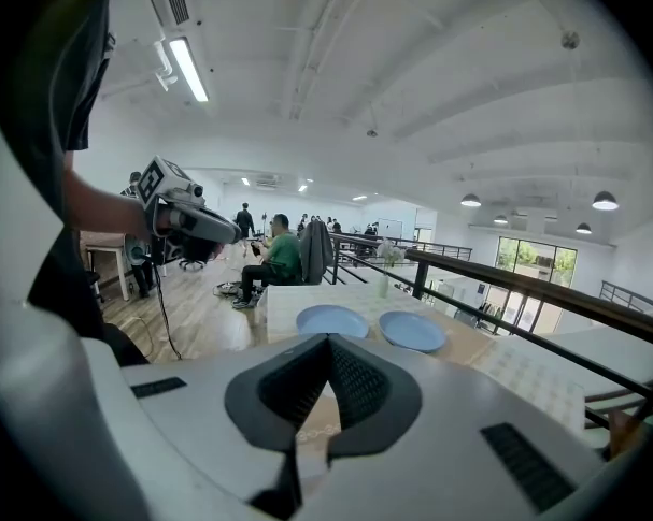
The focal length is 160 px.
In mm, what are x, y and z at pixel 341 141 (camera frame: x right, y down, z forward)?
(315, -2591, 3012)

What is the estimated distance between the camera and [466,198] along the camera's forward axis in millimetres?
2899

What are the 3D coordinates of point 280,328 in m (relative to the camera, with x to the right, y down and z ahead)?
(-0.156, 0.229, 0.518)

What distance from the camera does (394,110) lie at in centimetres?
212.7

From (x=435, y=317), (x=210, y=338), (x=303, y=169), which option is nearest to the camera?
(x=435, y=317)

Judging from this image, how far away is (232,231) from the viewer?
8.06 inches

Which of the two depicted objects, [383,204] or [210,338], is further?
[383,204]

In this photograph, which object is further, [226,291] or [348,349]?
[226,291]

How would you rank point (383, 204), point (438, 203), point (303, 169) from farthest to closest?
point (383, 204) > point (438, 203) > point (303, 169)

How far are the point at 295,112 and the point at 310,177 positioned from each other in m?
1.395

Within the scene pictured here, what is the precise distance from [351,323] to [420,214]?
5.772 metres

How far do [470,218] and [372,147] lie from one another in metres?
4.292

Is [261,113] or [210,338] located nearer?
[210,338]

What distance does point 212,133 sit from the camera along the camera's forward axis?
2394 millimetres

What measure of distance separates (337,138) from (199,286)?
3.910 metres

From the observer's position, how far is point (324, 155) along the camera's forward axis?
123.79 inches

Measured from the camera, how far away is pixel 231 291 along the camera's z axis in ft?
7.181

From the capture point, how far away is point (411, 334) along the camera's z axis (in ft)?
1.687

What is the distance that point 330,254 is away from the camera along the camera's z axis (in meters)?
1.873

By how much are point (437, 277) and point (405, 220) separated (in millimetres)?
2215

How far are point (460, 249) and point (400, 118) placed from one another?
4748 millimetres

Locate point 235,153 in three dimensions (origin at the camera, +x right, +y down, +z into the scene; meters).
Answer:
(-1.916, -2.217, 2.730)

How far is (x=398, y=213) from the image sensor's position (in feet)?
17.358
